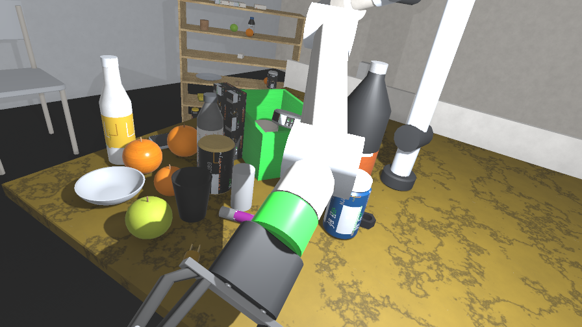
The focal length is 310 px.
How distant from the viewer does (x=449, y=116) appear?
112.6 centimetres

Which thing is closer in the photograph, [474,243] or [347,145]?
[347,145]

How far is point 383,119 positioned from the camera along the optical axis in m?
0.544

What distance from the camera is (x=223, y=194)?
658 millimetres

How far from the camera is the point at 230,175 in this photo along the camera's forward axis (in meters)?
0.650

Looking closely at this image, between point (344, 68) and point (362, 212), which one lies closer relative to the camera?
point (344, 68)

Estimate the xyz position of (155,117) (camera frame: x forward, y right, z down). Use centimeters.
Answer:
(267.5, -117.6, -40.3)

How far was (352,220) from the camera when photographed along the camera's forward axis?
562 mm

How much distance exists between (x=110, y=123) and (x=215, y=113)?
21.9cm

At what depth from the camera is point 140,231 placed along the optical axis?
0.488m

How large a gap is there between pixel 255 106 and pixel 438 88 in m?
0.514

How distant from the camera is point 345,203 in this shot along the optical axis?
0.545 m

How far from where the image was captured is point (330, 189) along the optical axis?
0.982ft

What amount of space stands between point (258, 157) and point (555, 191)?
87.5 centimetres

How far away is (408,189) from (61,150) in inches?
86.64

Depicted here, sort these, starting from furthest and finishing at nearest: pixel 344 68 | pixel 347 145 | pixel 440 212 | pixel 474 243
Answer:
pixel 440 212
pixel 474 243
pixel 344 68
pixel 347 145

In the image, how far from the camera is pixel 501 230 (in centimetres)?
69.1

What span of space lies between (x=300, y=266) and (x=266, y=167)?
1.521ft

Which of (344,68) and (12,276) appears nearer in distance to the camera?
(344,68)

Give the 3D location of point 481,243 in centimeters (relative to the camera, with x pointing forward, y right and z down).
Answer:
(64.1, 39.7, 16.7)

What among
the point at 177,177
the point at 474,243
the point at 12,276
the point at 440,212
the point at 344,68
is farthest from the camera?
the point at 12,276

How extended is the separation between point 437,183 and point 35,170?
83.89 inches

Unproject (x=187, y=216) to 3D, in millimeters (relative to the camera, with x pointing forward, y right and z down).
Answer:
(560, -188, 96)
